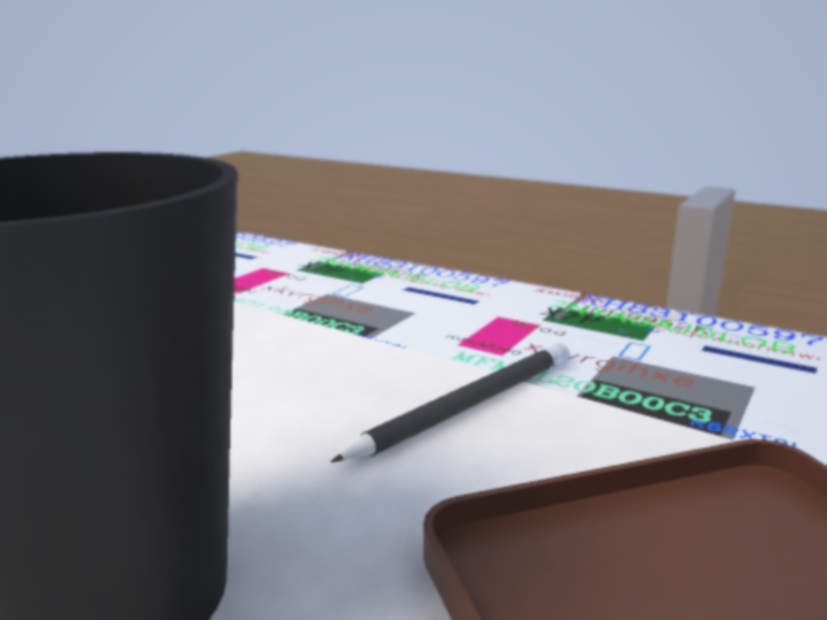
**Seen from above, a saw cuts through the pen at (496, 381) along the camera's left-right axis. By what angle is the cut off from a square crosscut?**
46°.

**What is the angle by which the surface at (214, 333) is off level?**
83°.

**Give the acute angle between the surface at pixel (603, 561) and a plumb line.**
90°.

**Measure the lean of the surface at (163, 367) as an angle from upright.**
7°.

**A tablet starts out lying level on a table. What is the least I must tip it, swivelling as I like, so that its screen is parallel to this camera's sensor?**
69°.

